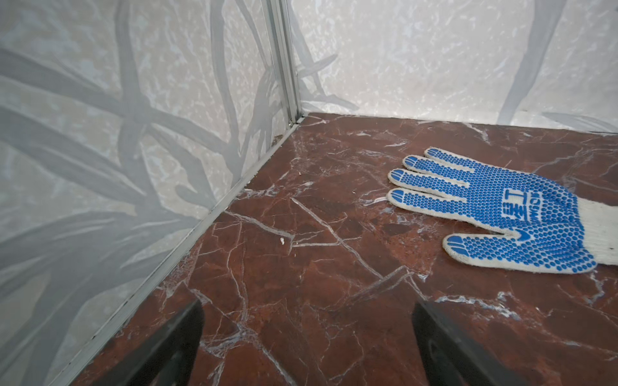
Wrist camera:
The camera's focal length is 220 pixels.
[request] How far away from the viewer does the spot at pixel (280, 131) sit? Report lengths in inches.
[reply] Its depth is about 19 inches.
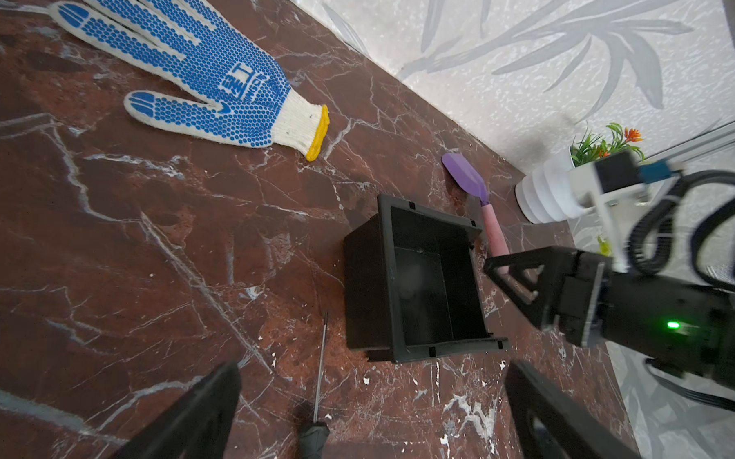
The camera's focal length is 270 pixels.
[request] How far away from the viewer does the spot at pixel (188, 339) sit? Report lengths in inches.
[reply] Its depth is about 7 inches.
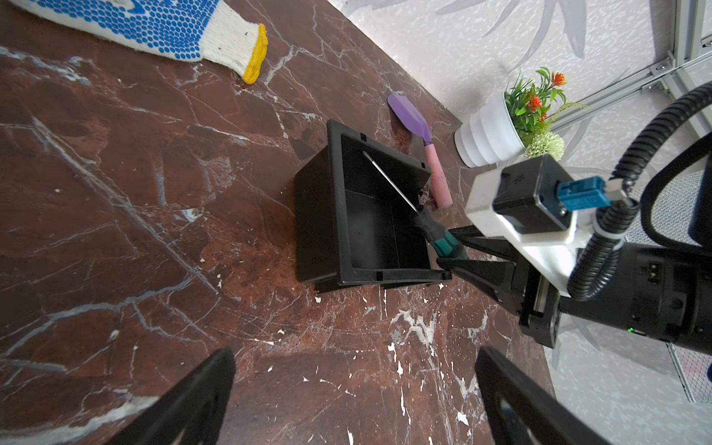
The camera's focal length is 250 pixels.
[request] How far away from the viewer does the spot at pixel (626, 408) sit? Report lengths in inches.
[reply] Its depth is about 21 inches.
